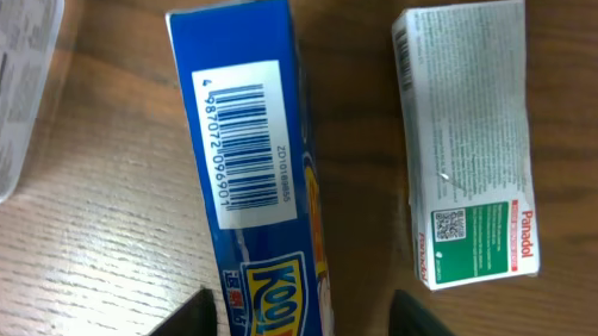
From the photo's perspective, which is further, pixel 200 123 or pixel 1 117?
pixel 1 117

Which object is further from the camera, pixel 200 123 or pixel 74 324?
pixel 74 324

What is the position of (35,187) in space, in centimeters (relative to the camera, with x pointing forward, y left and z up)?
(18.2, 12.4, -0.9)

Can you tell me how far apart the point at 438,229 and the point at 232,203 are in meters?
0.111

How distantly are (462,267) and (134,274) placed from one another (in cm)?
15.4

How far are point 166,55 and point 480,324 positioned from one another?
206 millimetres

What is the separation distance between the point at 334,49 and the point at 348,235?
0.090m

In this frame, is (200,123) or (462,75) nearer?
(200,123)

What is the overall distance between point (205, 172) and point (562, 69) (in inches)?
7.49

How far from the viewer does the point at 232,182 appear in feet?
0.269

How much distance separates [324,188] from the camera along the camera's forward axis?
0.617 feet

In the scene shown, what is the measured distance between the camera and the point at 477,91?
0.159m

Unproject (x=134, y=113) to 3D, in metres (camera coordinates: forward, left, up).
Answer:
(0.182, 0.077, 0.025)

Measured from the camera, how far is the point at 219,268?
8.6cm

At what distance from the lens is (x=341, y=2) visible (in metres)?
0.182

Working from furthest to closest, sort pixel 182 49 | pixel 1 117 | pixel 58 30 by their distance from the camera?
pixel 58 30, pixel 1 117, pixel 182 49

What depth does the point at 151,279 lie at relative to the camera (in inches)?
7.40

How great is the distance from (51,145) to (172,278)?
8.4 centimetres

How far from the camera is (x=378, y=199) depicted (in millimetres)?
190

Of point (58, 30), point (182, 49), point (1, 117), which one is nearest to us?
point (182, 49)

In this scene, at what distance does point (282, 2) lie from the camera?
8.0 centimetres

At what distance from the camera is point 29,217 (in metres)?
0.183

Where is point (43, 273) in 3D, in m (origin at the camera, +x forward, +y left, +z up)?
(0.185, 0.124, -0.051)
